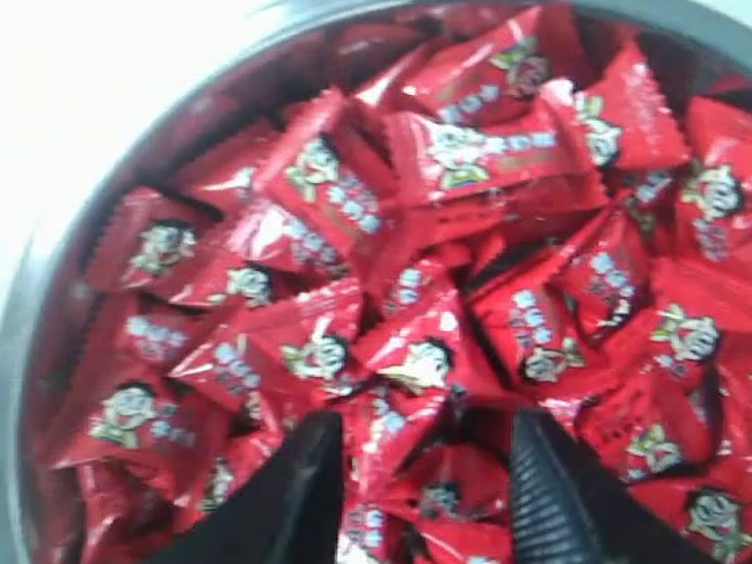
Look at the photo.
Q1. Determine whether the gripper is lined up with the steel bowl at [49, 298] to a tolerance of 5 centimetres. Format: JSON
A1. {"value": false}

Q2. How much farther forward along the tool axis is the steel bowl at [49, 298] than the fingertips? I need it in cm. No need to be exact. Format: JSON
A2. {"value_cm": 5}

